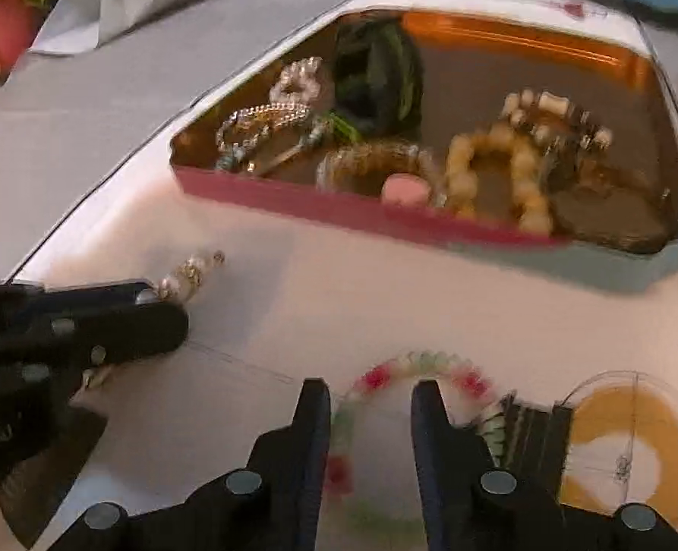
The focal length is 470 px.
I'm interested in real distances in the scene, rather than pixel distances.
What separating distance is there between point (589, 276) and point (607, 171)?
0.243 feet

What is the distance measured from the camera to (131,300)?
14.7 centimetres

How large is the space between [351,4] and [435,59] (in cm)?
20.3

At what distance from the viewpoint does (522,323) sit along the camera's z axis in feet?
0.474

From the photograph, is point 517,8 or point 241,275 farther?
point 517,8

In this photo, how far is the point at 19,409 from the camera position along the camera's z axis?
0.078 meters

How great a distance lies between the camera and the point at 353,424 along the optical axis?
0.425 feet

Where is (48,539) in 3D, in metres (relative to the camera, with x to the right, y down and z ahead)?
(-0.093, 0.083, 0.110)

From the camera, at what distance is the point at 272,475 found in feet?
0.266

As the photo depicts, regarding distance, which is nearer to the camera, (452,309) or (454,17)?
(452,309)

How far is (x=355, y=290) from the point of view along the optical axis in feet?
0.541

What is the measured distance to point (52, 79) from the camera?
0.468 metres

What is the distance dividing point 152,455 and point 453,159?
0.170 metres

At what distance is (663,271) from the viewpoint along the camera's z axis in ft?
0.460

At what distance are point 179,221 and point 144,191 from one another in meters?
0.043

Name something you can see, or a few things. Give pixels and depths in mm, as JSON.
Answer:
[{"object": "yellow round marker", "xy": [632, 440], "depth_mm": 109}]

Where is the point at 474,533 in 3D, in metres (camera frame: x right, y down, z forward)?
(0.021, 0.040, 0.063)

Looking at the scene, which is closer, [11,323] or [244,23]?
[11,323]
